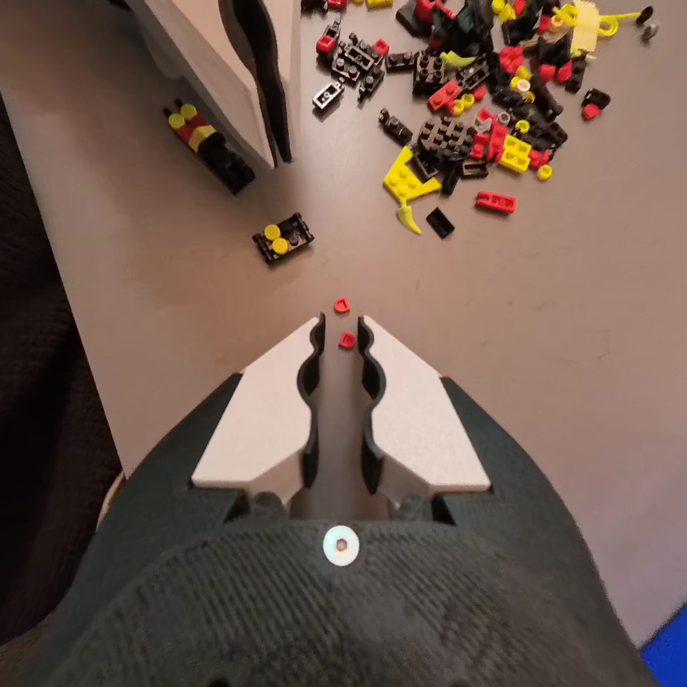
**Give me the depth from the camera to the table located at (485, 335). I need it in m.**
The depth is 0.168 m.

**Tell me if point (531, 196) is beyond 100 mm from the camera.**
Yes.

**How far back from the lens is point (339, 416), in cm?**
The camera is 15.8 cm from point (339, 416).

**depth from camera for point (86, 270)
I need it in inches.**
Depth: 6.0 in.

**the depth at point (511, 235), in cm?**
Estimated at 17.4 cm.

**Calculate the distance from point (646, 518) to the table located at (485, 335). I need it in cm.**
Looks like 13.7 cm.

